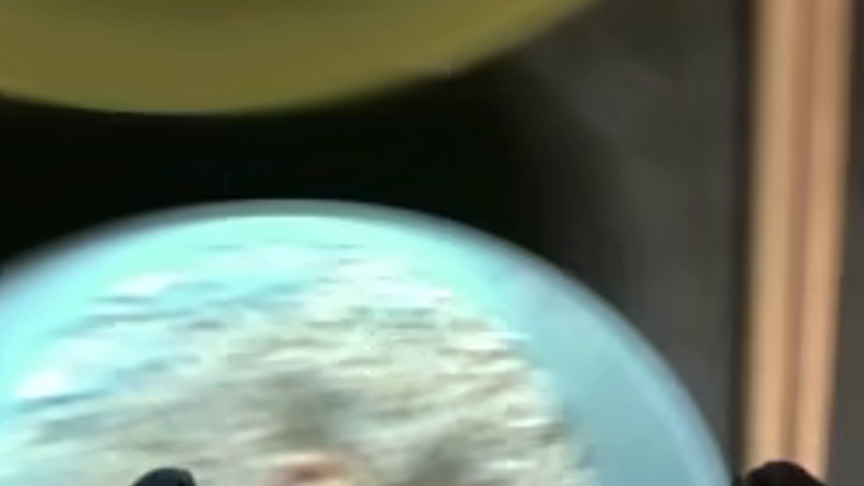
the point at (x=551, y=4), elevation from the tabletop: 0.000 m
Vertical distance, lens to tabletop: 0.172 m
